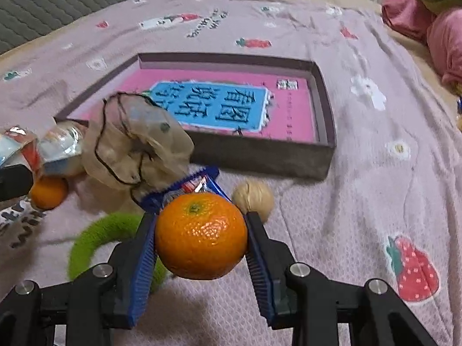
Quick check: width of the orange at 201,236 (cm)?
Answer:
3.7 centimetres
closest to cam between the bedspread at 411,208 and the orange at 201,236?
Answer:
the orange
